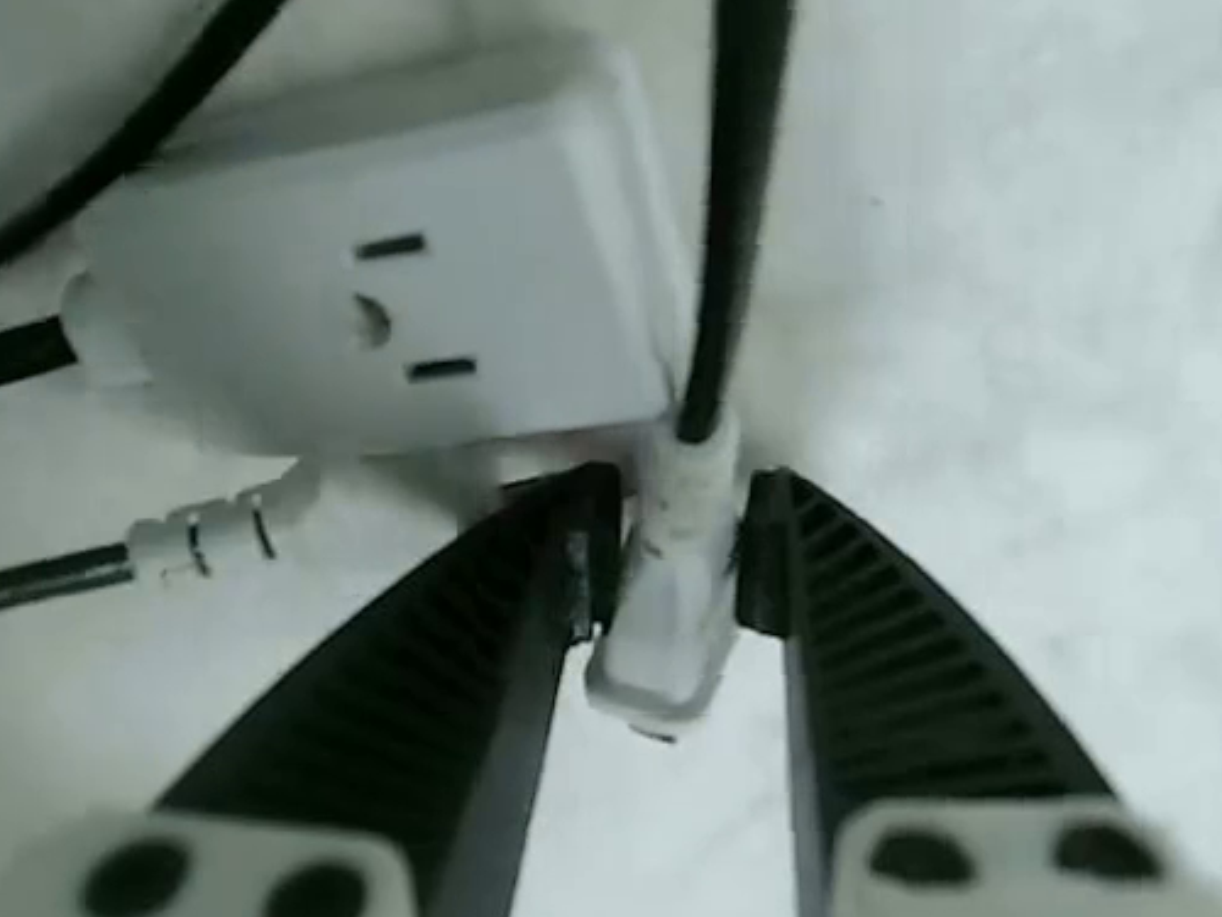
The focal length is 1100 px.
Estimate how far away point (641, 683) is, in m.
0.121
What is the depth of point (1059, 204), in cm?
10.5
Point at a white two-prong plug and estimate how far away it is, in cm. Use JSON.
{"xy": [668, 605], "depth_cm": 11.8}
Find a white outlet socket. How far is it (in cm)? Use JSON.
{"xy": [380, 301], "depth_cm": 9.2}
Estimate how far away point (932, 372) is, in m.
0.116
